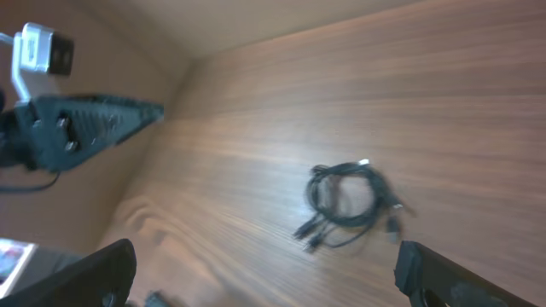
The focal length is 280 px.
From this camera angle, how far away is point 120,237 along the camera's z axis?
82.4cm

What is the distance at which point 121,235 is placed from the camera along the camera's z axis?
826 millimetres

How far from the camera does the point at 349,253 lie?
416 millimetres

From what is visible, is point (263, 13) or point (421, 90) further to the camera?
point (263, 13)

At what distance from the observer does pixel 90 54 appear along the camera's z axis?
83.8 cm

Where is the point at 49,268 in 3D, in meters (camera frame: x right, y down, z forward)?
(-1.328, 0.694, 1.644)

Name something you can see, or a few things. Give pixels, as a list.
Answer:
- cables (346, 200)

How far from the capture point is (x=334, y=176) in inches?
19.21

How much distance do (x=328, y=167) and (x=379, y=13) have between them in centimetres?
37.5

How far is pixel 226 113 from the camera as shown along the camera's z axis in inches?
30.83

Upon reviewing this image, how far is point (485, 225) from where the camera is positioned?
336 millimetres

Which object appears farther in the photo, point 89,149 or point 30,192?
point 30,192

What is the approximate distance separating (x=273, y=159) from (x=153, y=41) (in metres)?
0.695

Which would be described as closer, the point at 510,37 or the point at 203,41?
the point at 510,37

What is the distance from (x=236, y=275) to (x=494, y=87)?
1.713ft

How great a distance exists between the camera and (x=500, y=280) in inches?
12.09

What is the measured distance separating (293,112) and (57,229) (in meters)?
0.767

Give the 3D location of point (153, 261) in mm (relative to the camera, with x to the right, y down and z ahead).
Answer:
(-288, 270, 682)
